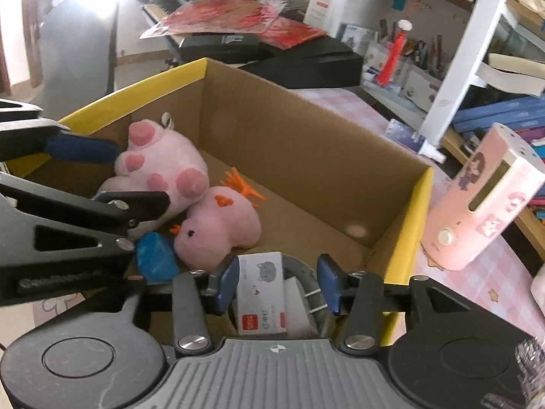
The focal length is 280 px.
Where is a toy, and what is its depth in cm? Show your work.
Position in the image: (224, 220)
Opposite edges: (197, 202), (240, 247)
Size in pixels = √((240 - 197)² + (247 - 202)²) = 62 px
Real size ≈ 5.2 cm
Distance = focal length × real size / size in pixels = 280 × 5.2 / 62 = 23.5 cm
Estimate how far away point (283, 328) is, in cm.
16.0
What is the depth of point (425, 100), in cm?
58.1
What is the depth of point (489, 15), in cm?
27.7
